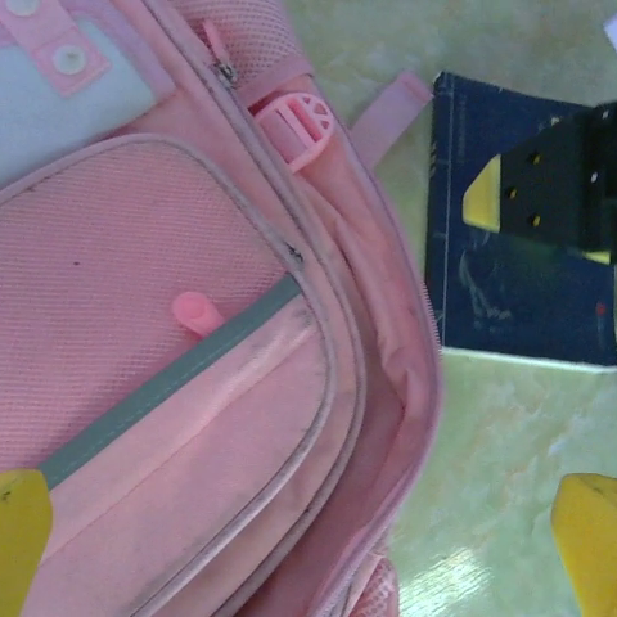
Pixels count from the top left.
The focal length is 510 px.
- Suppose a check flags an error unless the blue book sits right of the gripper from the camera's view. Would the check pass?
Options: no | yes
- yes
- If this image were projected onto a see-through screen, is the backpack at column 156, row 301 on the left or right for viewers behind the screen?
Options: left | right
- right
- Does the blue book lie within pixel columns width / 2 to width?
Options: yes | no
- yes
